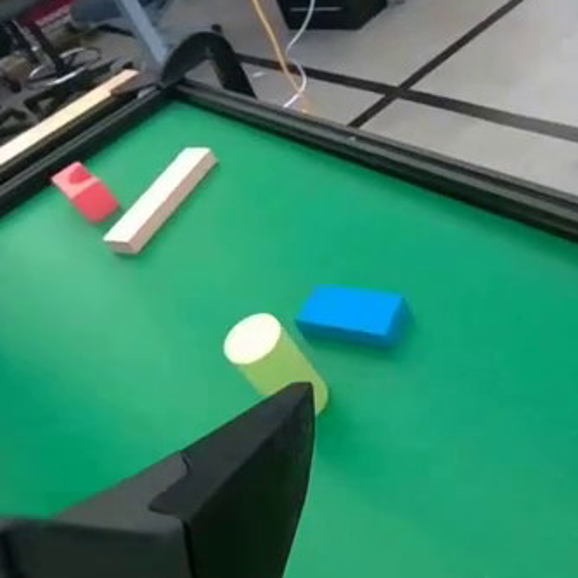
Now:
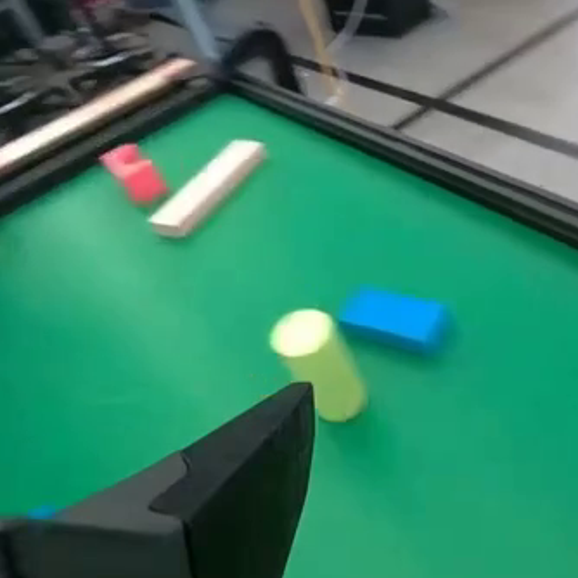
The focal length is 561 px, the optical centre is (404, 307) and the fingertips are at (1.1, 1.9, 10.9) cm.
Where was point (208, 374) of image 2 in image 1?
[162, 385]
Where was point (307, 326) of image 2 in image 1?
[258, 331]
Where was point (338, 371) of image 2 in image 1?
[294, 373]
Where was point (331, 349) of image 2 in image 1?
[285, 352]
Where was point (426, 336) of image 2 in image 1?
[387, 330]
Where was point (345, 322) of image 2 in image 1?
[304, 323]
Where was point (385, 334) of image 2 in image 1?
[346, 332]
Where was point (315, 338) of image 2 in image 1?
[266, 343]
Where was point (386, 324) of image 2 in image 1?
[345, 321]
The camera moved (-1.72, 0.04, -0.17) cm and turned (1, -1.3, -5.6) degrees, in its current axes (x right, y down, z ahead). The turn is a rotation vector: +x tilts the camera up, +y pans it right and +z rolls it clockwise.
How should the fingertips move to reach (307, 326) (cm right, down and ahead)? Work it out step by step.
In image 1: (258, 331)
Lens distortion: small
Corrected for the turn = (258, 331) rotated by (-1, 1.3, 5.6) degrees = (269, 327)
Parallax in x = 269 - 307 = -38 px
Pixels from centre = 269 - 404 = -135 px
Depth = (focal length × move right - pixels from centre × move ahead) / parallax = (561 × (-1.72) - (-135) × (-0.17)) / (-38) = (-964.92 - 22.95) / (-38) = -987.87 / (-38) = 26.0 cm
Right of the camera = (x - centre x) × depth / focal length = (307 - 404) × 26.0 / 561 = -4.5 cm
Down from the camera = (y - centre y) × depth / focal length = (326 - 307) × 26.0 / 561 = 0.9 cm
Offset = (right, down, depth) - fingertips = (-4.5, 0.9, 26.0) - (1.1, 1.9, 10.9) = (-5.6, -1.0, 15.1) cm
Would closing now pinch that exact spot? no
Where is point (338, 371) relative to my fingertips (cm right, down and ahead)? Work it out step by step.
In image 1: (294, 373)
Lens distortion: small
Corrected for the turn = (294, 373) rotated by (-1, 1.3, 5.6) degrees = (301, 372)
Parallax in x = 301 - 338 = -37 px
Pixels from centre = 301 - 404 = -103 px
Depth = (focal length × move right - pixels from centre × move ahead) / parallax = (561 × (-1.72) - (-103) × (-0.17)) / (-37) = (-964.92 - 17.51) / (-37) = -982.43 / (-37) = 26.6 cm
Right of the camera = (x - centre x) × depth / focal length = (338 - 404) × 26.6 / 561 = -3.1 cm
Down from the camera = (y - centre y) × depth / focal length = (371 - 307) × 26.6 / 561 = 3.0 cm
Offset = (right, down, depth) - fingertips = (-3.1, 3.0, 26.6) - (1.1, 1.9, 10.9) = (-4.2, 1.1, 15.7) cm
Would closing now pinch that exact spot? no
